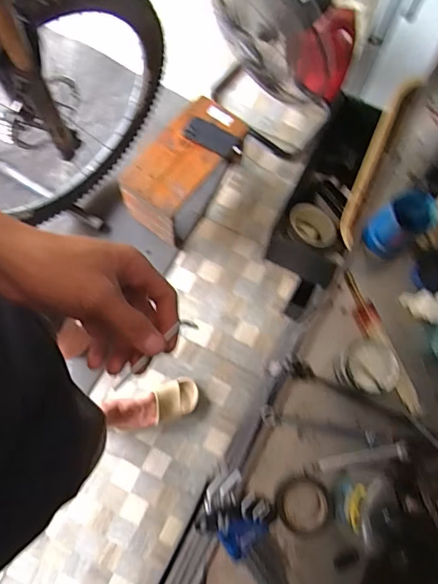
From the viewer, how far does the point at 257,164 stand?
157.1cm

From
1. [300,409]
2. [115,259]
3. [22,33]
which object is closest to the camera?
[115,259]

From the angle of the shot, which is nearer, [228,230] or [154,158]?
[154,158]

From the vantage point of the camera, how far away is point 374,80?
140.4cm

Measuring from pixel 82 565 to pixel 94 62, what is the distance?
174.7 cm

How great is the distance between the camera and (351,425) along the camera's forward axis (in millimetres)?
489

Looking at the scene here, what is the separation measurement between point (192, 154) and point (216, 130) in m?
0.111

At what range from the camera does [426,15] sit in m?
1.191

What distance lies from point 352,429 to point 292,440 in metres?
0.069

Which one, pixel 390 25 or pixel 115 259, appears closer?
pixel 115 259

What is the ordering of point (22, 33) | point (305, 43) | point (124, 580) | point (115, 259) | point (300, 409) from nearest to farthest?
1. point (115, 259)
2. point (300, 409)
3. point (22, 33)
4. point (124, 580)
5. point (305, 43)

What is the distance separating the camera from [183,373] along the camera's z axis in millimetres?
1379

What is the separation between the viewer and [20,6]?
0.741 m

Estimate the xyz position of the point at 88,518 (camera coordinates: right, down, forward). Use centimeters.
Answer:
(-38.1, 65.9, 127.5)

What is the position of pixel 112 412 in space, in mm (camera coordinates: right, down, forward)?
(-304, 343, 1244)

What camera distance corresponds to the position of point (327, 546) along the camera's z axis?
45.6 cm

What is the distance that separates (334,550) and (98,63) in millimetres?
1817

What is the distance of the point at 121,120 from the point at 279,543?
4.295ft

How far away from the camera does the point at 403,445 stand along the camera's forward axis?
1.563ft

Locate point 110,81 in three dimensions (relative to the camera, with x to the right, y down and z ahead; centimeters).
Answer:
(-43.7, -84.6, 175.4)

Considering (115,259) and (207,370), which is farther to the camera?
(207,370)

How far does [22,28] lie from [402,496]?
0.912m

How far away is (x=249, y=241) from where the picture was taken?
60.95 inches
